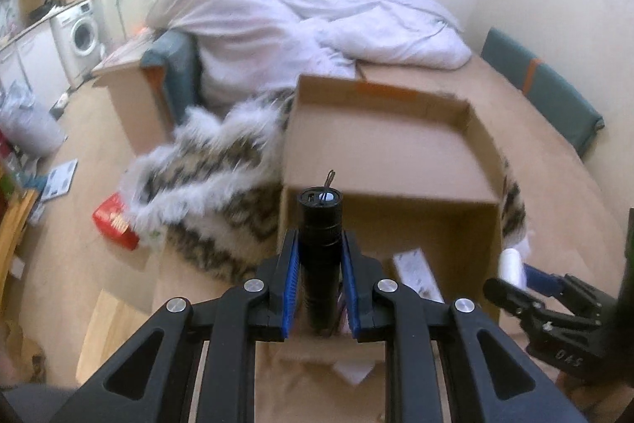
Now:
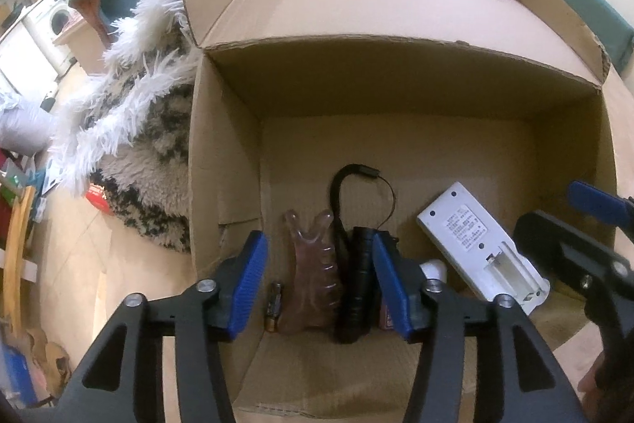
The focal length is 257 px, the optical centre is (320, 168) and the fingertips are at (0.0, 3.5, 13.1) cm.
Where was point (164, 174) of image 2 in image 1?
[234, 235]
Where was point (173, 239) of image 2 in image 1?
[224, 272]
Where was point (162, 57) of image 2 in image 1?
[239, 164]
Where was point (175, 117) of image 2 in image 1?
[248, 204]
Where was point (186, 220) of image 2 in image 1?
[236, 263]
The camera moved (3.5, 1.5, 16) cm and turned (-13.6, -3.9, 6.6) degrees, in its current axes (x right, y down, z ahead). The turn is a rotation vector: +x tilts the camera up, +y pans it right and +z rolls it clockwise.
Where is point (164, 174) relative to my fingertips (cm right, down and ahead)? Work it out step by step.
In image 1: (234, 235)
Lens distortion: too large to triangulate
Estimated depth ≈ 16.6 cm
Right of the camera ≈ -11.6 cm
Down from the camera ≈ 0.5 cm
From the fingertips = (right, down, depth) - fingertips = (-11.6, 0.5, 16.6) - (0.0, 3.5, 13.1) = (-11.6, -3.0, 3.5) cm
Between the fingers? no
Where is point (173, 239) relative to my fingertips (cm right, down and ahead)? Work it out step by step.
In image 1: (224, 272)
Lens distortion: too large to triangulate
Estimated depth ≈ 19.9 cm
Right of the camera ≈ -13.2 cm
Down from the camera ≈ 6.4 cm
From the fingertips = (right, down, depth) - fingertips = (-13.2, 6.4, 19.9) - (0.0, 3.5, 13.1) = (-13.2, 2.9, 6.8) cm
Between the fingers? no
